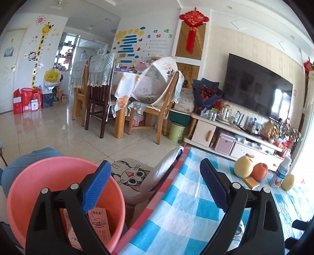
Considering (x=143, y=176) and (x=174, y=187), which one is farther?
(x=143, y=176)

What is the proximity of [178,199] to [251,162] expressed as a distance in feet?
0.969

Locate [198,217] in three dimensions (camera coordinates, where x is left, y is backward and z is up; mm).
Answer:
(-86, -180, -178)

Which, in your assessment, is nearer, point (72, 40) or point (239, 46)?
point (239, 46)

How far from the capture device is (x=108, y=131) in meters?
1.516

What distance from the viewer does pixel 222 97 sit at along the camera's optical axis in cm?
141.6

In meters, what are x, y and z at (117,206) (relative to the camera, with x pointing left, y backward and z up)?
(0.057, -0.149, -0.118)

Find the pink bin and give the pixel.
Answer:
[48,176]

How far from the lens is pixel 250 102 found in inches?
48.79

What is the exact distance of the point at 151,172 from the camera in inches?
12.39

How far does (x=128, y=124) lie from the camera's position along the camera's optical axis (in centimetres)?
162.4

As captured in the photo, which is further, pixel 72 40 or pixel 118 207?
pixel 72 40

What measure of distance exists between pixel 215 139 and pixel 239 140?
327mm

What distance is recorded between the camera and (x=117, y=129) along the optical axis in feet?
4.452

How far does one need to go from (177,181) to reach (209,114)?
1.234 meters

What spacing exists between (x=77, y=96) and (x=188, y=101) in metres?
1.621

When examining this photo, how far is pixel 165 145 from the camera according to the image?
1489 mm

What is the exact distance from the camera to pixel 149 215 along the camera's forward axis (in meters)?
0.173
